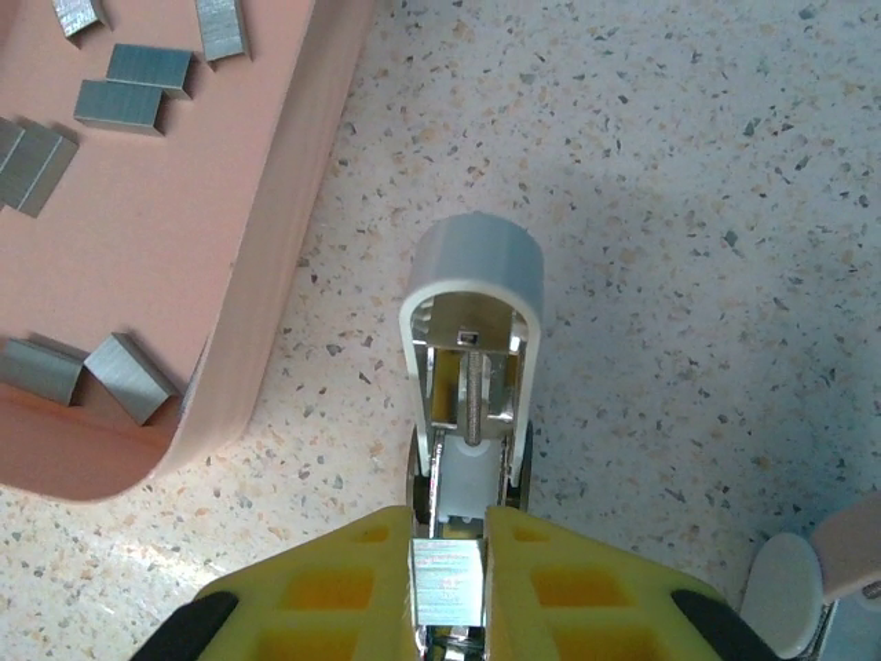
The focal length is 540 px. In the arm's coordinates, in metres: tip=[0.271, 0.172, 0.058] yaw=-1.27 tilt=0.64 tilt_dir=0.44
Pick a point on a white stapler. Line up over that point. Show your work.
White stapler: pixel (471, 295)
Spot straight below the gripper: (461, 514)
Offset right in the picture: about 0.006 m
Offset up in the picture: about 0.038 m
Picture right, in the arm's axes = (cos(yaw), sin(yaw)) = (cos(-1.27), sin(-1.27)) = (0.296, -0.955)
Picture up, in the arm's axes = (-sin(yaw), cos(yaw)) = (0.955, 0.296)
Move = offset right * picture right + offset up * picture up = 0.006 * (0.296, -0.955) + 0.038 * (0.955, 0.296) = (0.038, 0.006) m
Target = tip + move = (0.271, 0.172) + (0.038, 0.006) = (0.309, 0.178) m
Distance to move = sqrt(0.038^2 + 0.006^2) = 0.038 m
Lined up already (within 0.02 m)? 0.038 >= 0.02, so no
